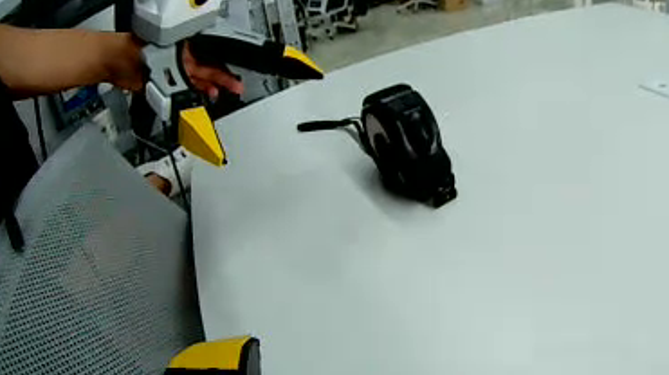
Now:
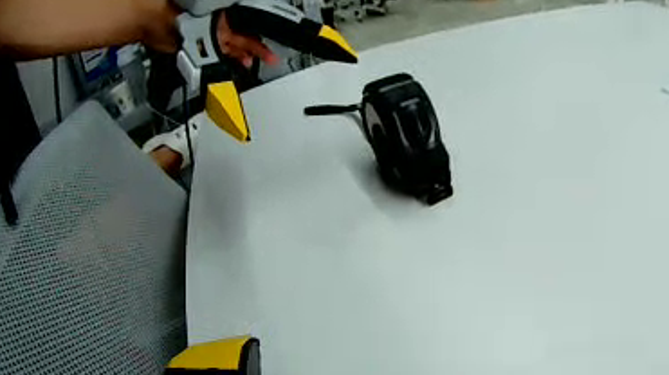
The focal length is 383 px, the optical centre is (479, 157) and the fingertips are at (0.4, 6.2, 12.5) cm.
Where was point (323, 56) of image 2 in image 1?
[296, 77]
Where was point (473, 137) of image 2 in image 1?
[468, 143]
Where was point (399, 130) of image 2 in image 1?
[403, 137]
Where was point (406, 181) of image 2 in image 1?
[410, 185]
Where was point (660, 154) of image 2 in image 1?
[647, 146]
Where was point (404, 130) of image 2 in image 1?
[408, 137]
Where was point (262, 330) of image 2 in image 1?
[263, 335]
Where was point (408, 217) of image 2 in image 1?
[413, 221]
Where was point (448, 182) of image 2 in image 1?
[452, 185]
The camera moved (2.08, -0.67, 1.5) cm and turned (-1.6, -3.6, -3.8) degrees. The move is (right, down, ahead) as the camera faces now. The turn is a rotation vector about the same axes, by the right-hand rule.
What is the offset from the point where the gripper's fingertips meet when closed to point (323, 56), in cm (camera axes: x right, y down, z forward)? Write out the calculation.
Match in image 1: (296, 77)
Lens distortion: too large to triangulate
Depth by eye ≈ 30.0 cm
Right of the camera ≈ -13.4 cm
Down from the camera ≈ -8.6 cm
Offset = (right, down, depth) − fingertips = (-13.4, -8.6, 30.0) − (0.4, 6.2, 12.5) = (-13.8, -14.8, 17.5) cm
Between the fingers? no
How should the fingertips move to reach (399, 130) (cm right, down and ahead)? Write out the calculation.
Match in image 1: (403, 137)
Lens distortion: small
Corrected for the turn = (403, 137) rotated by (1.6, 3.6, 3.8) degrees = (429, 122)
Shift in x = 429 − 399 = 30 px
Pixels from centre = 429 − 479 = -50 px
Depth = (focal length × move right − pixels from centre × move ahead) / shift = (383 × 2.08 − (-50) × 1.5) / 30 = (796.64 − (-75)) / 30 = 871.64 / 30 = 29.1 cm
Right of the camera = (x − centre x) × depth / focal length = (399 − 479) × 29.1 / 383 = -6.1 cm
Down from the camera = (y − centre y) × depth / focal length = (130 − 157) × 29.1 / 383 = -2.1 cm
Offset = (right, down, depth) − fingertips = (-6.1, -2.1, 29.1) − (0.4, 6.2, 12.5) = (-6.5, -8.3, 16.6) cm
Between the fingers? no
